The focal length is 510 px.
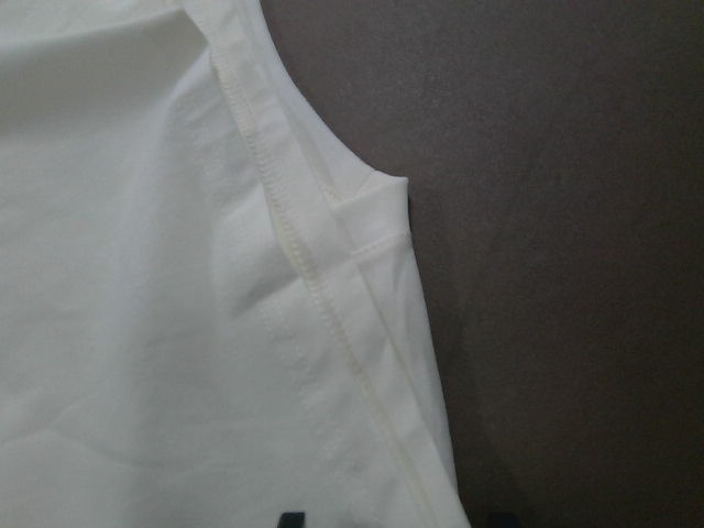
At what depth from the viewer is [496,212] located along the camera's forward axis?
0.600ft

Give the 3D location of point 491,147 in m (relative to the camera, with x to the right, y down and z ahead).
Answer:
(0.052, -0.043, 0.192)

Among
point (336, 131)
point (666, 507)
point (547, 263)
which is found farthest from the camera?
point (336, 131)

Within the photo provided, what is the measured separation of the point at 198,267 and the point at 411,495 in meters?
0.111

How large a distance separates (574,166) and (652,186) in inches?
1.02

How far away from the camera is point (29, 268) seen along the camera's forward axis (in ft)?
0.690

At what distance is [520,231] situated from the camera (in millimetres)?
179

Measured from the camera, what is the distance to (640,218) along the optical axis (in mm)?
171

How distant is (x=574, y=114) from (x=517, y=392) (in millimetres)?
104

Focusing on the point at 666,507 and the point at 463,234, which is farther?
the point at 463,234

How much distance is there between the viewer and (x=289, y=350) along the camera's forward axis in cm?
17.7

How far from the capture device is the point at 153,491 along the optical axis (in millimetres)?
170

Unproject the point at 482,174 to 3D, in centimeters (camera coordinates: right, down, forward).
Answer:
(4.8, -3.3, 18.9)

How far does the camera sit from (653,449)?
5.84 inches

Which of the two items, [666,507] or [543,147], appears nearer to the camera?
[666,507]

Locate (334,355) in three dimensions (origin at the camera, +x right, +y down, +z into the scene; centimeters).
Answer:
(-0.6, 3.2, 17.4)

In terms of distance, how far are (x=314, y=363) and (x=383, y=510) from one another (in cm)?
5.1

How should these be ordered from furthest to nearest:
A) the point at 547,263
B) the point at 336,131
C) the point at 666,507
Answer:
the point at 336,131 > the point at 547,263 > the point at 666,507

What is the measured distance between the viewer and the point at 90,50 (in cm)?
22.9

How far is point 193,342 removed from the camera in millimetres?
185

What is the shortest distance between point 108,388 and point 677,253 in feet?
0.660

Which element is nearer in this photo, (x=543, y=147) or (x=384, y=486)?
(x=384, y=486)

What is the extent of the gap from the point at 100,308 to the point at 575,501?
0.583 ft
